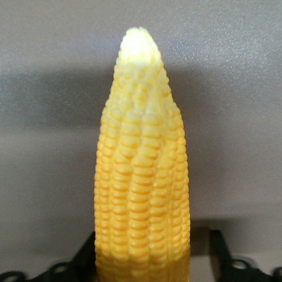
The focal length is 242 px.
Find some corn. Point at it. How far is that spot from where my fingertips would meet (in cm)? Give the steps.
Where the fingertips would meet: pixel (157, 238), depth ≈ 16.4 cm
Corn: pixel (141, 174), depth ≈ 10.0 cm
Forward = object depth - fingertip depth = 10.0 - 16.4 = -6.4 cm
Right of the fingertips ≈ -0.2 cm
Down from the fingertips ≈ -5.0 cm
Total distance = √(forward² + right² + down²) = √((-6.4)² + (-0.2)² + (-5.0)²) = 8.1 cm
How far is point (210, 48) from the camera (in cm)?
12.0
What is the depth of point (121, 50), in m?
0.107
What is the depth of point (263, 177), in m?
0.141
